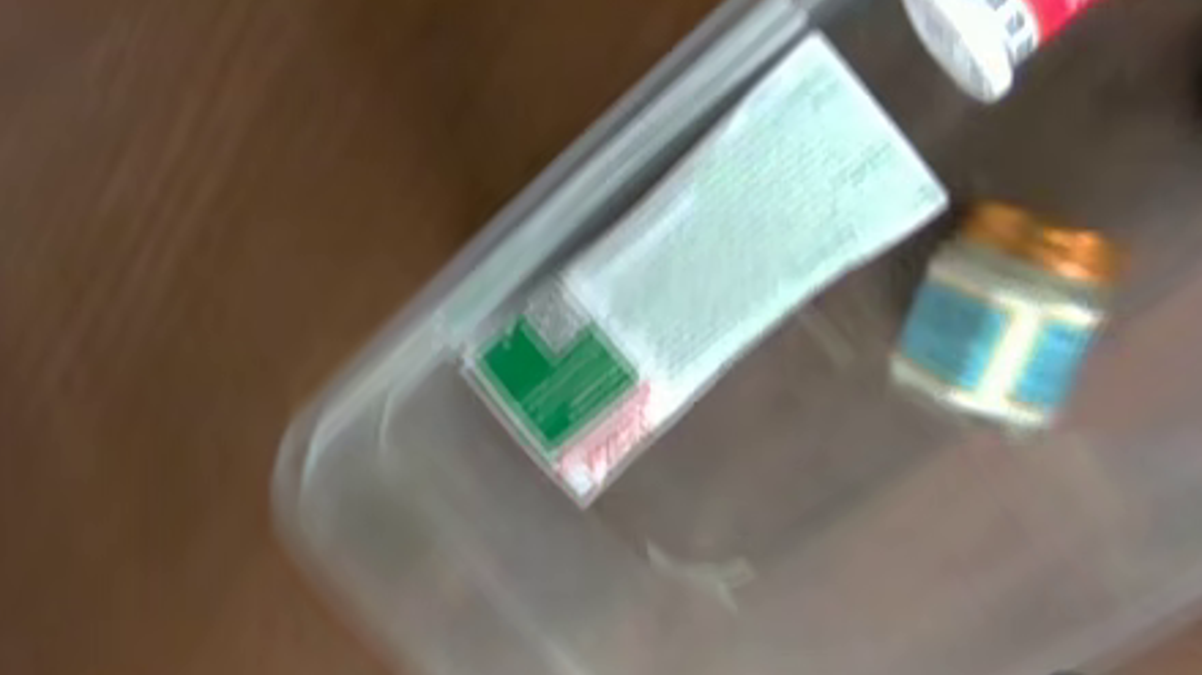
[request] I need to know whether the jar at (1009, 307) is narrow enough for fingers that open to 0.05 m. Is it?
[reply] yes
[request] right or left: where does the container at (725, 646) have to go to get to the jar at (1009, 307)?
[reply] right
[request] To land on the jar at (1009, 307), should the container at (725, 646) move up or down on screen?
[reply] up
